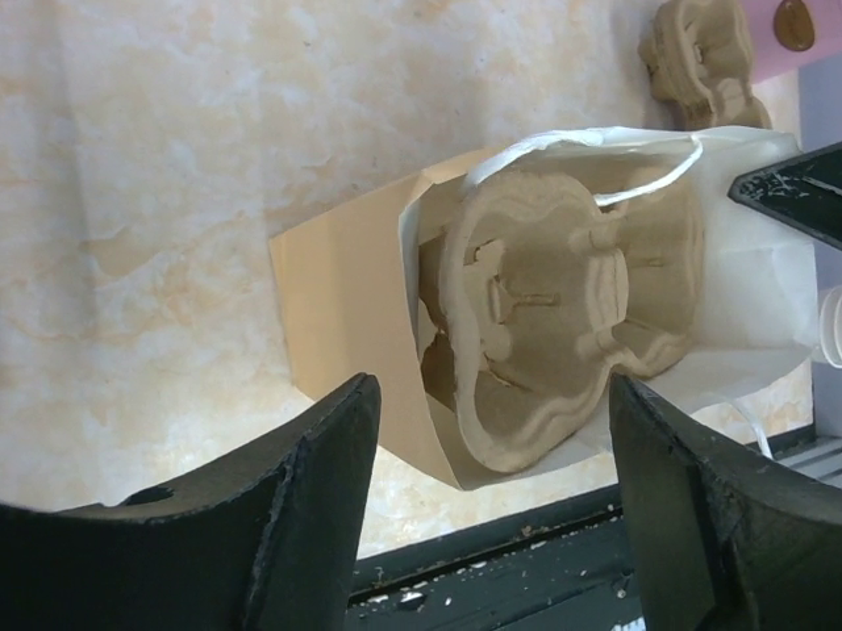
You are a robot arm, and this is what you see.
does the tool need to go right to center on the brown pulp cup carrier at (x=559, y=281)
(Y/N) Y
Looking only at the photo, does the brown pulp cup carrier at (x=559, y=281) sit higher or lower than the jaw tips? higher
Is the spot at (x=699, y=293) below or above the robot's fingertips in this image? above
